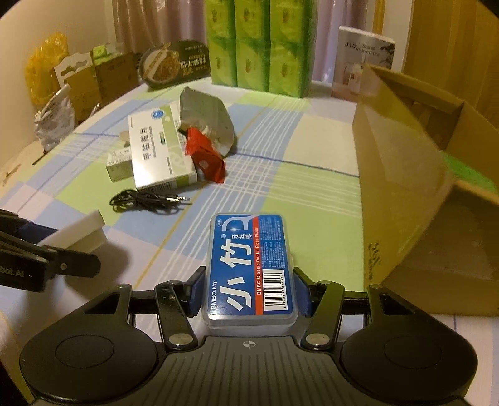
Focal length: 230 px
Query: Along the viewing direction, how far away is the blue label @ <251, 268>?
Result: 12.6 cm
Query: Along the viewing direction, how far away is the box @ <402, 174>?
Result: 13.6 cm
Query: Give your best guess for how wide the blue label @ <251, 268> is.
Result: 4.3 cm
